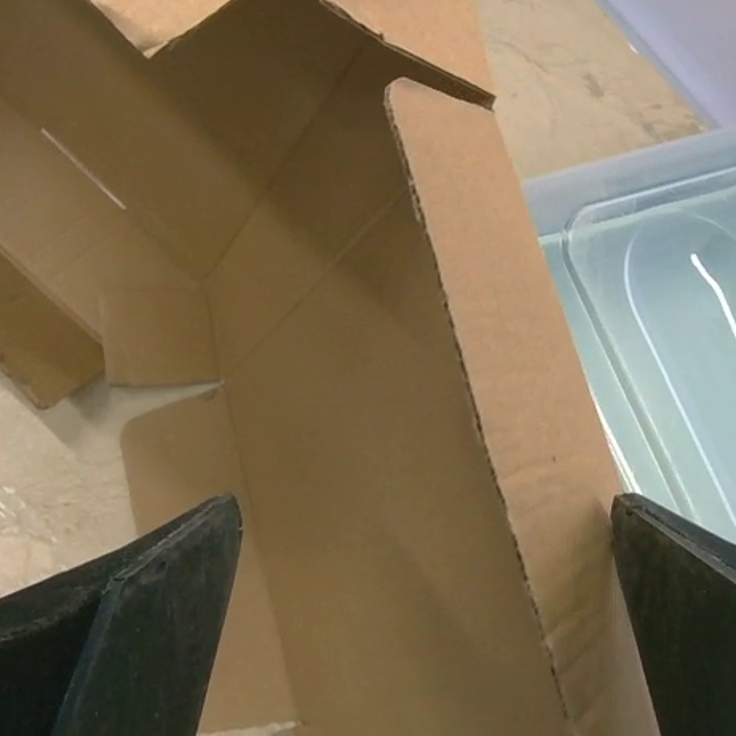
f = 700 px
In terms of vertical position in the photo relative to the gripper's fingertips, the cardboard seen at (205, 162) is further up.
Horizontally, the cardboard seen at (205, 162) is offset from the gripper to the left.
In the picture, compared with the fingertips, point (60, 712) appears lower.
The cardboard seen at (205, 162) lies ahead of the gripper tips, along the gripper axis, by 201 mm.
